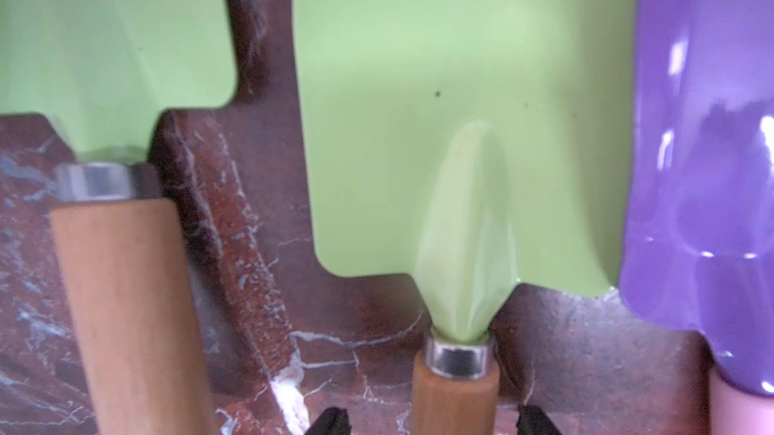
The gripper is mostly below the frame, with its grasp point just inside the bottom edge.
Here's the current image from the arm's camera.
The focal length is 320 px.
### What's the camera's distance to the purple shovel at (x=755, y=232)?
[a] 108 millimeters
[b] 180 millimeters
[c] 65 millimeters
c

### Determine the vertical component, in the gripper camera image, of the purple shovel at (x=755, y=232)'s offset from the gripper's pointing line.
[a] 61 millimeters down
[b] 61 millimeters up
b

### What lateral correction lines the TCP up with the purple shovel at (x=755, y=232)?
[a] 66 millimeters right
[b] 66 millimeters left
a

